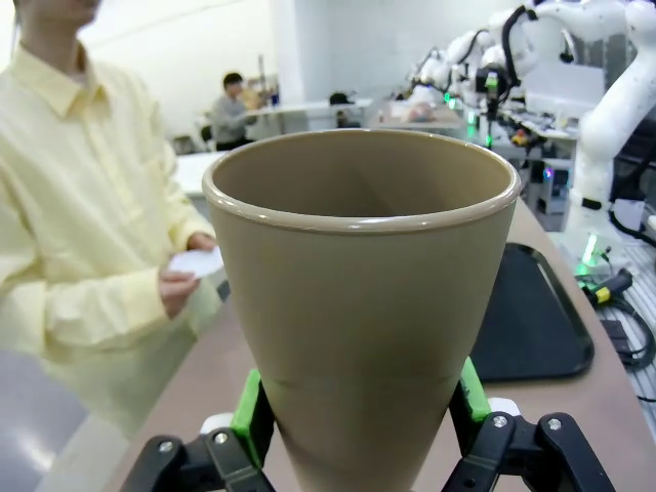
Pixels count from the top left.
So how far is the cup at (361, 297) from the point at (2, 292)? About 57.3 centimetres apart.
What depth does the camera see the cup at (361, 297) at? Approximately 6.8 centimetres.
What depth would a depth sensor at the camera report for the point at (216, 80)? It's about 433.5 centimetres away.
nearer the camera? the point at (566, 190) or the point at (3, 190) Closer: the point at (3, 190)
